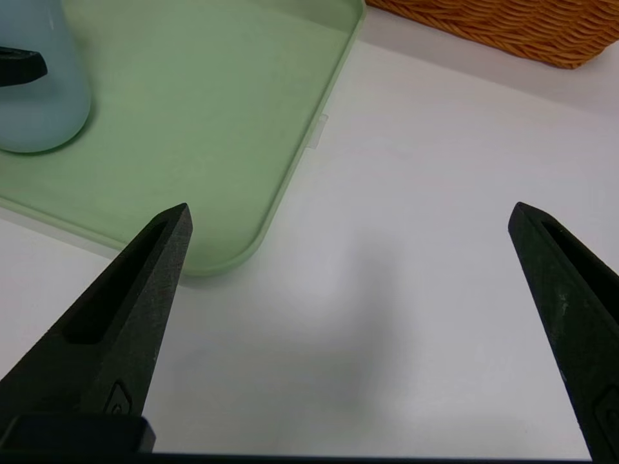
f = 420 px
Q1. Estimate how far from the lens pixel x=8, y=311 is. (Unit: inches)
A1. About 7.9 inches from the camera.

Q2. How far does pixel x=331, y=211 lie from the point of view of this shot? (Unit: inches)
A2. The camera is 9.6 inches from pixel x=331, y=211.

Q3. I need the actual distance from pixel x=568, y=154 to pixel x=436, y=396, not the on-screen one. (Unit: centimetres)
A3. That's roughly 19.6 centimetres.

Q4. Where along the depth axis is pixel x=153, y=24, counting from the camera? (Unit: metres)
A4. About 0.304 metres from the camera.

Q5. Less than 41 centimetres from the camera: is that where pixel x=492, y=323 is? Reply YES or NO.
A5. YES.

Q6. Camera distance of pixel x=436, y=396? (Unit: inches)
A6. Depth: 7.9 inches.

